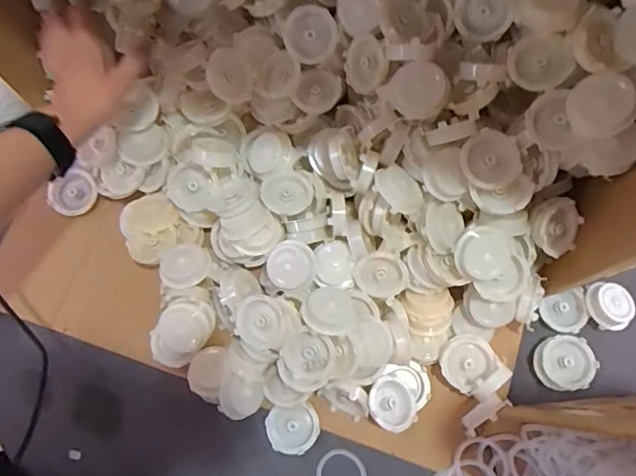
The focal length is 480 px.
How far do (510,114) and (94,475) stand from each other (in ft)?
2.039

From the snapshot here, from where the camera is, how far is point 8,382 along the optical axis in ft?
1.918

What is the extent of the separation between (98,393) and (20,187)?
28.1cm

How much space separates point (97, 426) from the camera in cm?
57.4

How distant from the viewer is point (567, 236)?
0.517 m

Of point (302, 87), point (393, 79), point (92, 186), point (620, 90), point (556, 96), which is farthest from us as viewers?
point (92, 186)

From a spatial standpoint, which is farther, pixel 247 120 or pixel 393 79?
pixel 247 120

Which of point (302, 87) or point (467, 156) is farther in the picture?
point (302, 87)

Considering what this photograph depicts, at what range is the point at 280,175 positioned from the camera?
0.556 meters

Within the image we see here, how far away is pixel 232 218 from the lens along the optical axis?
20.56 inches

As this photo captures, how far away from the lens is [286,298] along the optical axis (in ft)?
1.757

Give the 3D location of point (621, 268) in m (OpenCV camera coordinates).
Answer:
(0.366, 0.037, 0.580)

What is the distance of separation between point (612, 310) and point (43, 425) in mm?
673

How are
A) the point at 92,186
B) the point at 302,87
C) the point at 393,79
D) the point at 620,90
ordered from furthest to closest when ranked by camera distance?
the point at 92,186, the point at 302,87, the point at 393,79, the point at 620,90

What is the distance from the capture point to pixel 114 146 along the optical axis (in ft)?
1.879

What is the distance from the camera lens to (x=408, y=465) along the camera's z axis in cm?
54.4

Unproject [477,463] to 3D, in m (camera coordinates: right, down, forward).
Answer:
(0.175, 0.248, 0.526)

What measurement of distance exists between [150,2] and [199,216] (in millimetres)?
235

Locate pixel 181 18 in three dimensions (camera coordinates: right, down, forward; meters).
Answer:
(-0.150, -0.241, 0.536)

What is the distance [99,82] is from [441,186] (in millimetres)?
352

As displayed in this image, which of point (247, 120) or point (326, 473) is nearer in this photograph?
point (326, 473)

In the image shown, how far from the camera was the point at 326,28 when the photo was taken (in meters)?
0.529

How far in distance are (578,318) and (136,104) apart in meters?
0.574
